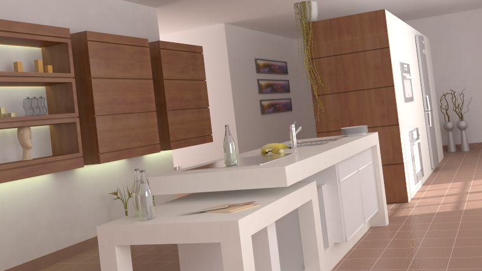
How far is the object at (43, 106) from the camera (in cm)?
441.1
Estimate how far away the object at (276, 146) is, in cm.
359.9
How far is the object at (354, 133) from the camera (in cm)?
457.9
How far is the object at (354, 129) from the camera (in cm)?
458.0
